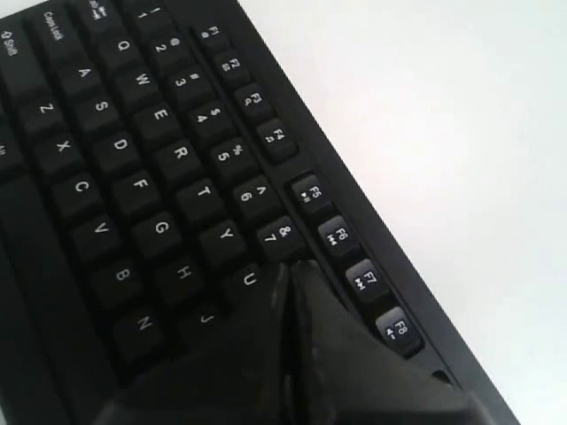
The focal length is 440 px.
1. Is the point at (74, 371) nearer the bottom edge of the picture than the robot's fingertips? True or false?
True.
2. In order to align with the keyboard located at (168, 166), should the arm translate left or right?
The answer is left.
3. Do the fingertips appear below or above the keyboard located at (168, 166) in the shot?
In the shot, the fingertips are below the keyboard located at (168, 166).
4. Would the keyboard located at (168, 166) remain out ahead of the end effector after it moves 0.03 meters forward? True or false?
True
